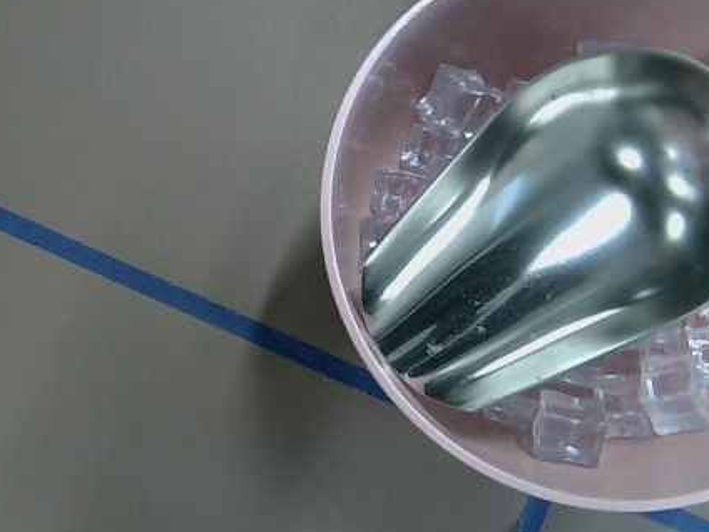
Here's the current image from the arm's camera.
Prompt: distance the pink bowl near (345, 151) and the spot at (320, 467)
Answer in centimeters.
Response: 14.3 cm

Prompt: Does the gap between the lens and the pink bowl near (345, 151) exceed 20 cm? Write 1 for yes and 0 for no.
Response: 1

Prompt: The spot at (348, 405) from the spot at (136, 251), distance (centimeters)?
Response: 12.0 cm

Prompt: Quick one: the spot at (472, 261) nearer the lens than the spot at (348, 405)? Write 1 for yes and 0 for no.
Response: 1

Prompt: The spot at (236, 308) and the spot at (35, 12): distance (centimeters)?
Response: 17.2 cm

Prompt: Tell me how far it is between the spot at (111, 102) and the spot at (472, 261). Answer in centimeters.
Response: 18.8 cm

